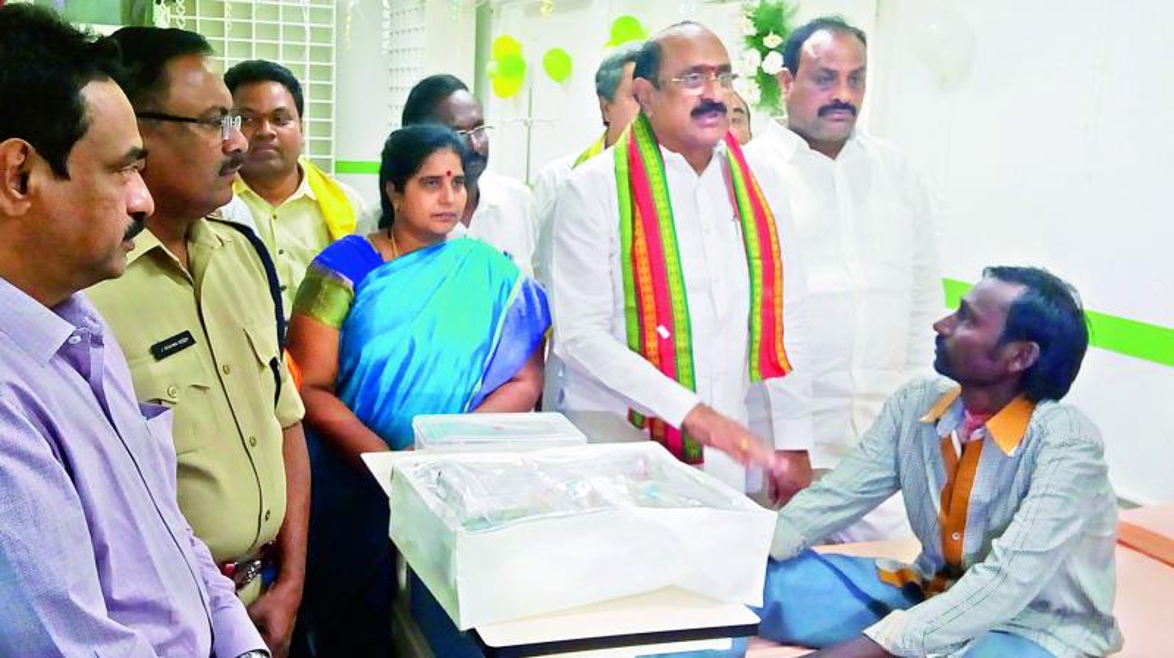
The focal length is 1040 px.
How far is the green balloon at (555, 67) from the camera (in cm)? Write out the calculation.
Endpoints: (557, 46), (557, 83)
True span ≈ 16.8 cm
Apparent span = 83 − 46 = 37 px
Distance = focal length × true span ÷ apparent span = 1040 × 16.8 ÷ 37 = 472.2 cm
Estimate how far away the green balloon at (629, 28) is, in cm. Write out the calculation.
Endpoints: (608, 34), (647, 34)
True span ≈ 13.9 cm
Apparent span = 647 − 608 = 39 px
Distance = focal length × true span ÷ apparent span = 1040 × 13.9 ÷ 39 = 370.7 cm
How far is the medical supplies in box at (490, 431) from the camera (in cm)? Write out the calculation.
Endpoints: (414, 437), (582, 432)
True span ≈ 27.6 cm
Apparent span = √((582 − 414)² + (437 − 432)²) = 168 px
Distance = focal length × true span ÷ apparent span = 1040 × 27.6 ÷ 168 = 170.9 cm
